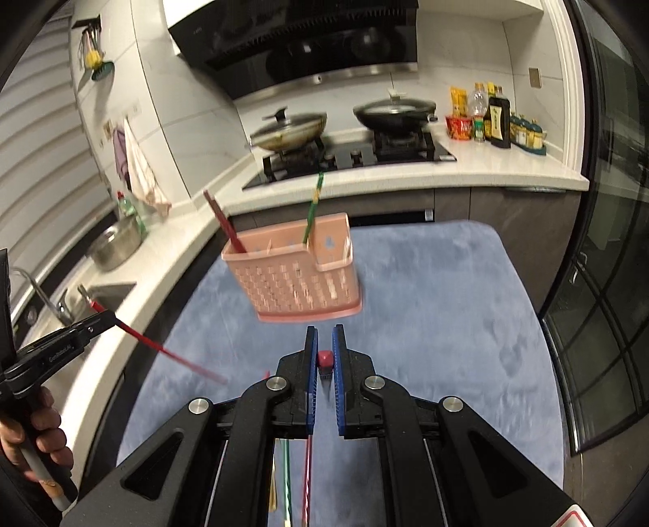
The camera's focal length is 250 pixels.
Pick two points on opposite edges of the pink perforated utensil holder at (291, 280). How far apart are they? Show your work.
Real size: about 16.5 cm
Opposite edges: (282, 223), (299, 322)
Size in pixels = sqrt((299 - 282)^2 + (322 - 223)^2) = 100 px
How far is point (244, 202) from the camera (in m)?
0.782
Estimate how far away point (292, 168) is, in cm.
90.9
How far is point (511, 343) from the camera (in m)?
0.284
